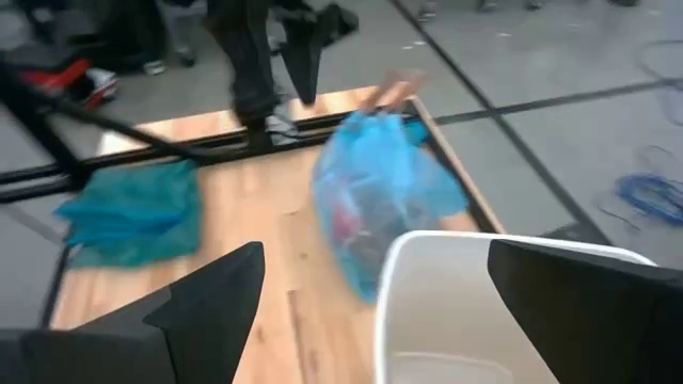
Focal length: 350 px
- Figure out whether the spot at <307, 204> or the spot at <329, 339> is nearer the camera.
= spot at <329, 339>
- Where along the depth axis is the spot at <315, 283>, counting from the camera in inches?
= 22.4
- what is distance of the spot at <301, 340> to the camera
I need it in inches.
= 20.1
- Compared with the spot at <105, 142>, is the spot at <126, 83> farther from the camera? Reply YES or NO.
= YES
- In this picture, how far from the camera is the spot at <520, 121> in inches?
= 80.2
